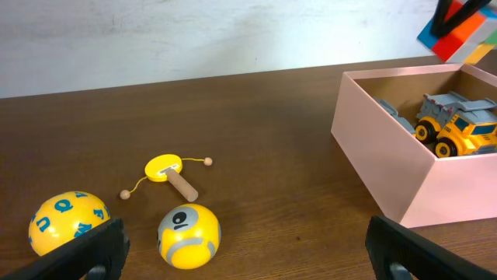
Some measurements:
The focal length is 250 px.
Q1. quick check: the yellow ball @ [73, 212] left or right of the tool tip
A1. left

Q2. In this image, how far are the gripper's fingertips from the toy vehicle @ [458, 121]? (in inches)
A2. approx. 14.1 inches

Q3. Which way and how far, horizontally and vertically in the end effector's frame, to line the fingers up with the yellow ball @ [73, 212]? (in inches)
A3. left by 6.2 inches, then down by 3.3 inches

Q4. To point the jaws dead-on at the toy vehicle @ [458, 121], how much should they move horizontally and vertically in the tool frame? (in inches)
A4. right by 10.7 inches, then down by 1.9 inches

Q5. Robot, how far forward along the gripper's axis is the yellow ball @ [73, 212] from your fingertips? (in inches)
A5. approx. 4.0 inches

